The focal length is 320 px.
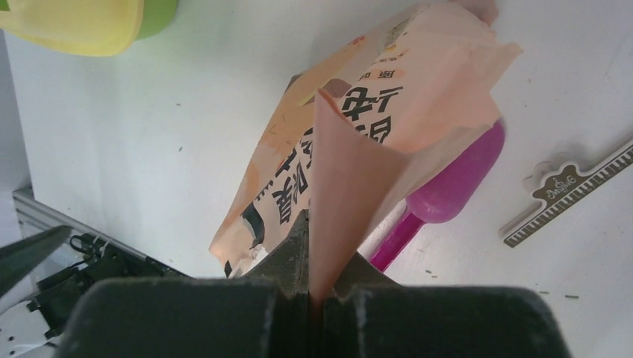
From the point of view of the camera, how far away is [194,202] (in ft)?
1.580

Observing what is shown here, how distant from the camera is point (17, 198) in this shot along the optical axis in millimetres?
670

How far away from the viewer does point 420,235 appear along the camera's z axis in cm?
36.3

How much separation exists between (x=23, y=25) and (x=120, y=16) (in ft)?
0.265

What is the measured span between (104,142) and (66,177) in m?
0.149

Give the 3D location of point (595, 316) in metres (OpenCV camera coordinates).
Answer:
(0.277, 0.138, 0.320)

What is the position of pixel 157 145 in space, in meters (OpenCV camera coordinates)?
(-0.240, -0.050, 0.475)

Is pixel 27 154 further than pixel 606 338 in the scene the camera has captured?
Yes

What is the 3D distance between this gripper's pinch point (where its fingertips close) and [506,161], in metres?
0.244

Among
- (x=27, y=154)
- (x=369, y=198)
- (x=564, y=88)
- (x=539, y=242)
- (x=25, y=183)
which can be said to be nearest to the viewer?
(x=369, y=198)

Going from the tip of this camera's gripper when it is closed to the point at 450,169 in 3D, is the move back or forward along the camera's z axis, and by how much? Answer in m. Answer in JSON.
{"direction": "forward", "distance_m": 0.152}

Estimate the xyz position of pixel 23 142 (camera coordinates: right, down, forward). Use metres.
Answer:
(-0.597, -0.075, 0.643)

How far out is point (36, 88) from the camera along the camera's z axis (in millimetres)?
541

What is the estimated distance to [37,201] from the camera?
64.9 centimetres

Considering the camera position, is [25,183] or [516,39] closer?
[516,39]

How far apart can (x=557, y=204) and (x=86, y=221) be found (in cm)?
73.4

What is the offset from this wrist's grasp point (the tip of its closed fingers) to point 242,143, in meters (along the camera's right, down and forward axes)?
(-0.098, -0.063, 0.267)

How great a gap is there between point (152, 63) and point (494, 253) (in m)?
0.483

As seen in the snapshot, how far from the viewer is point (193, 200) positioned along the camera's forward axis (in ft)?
1.578

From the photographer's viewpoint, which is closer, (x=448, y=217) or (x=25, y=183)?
(x=448, y=217)

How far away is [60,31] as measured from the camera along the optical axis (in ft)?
1.009

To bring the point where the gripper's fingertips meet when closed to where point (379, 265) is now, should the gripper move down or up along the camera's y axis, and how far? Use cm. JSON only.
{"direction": "down", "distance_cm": 8.4}

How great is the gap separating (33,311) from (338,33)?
0.544m

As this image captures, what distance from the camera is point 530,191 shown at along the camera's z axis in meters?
0.308

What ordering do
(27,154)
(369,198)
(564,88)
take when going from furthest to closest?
(27,154), (564,88), (369,198)

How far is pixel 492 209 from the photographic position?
326mm

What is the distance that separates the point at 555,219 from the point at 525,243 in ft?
0.118
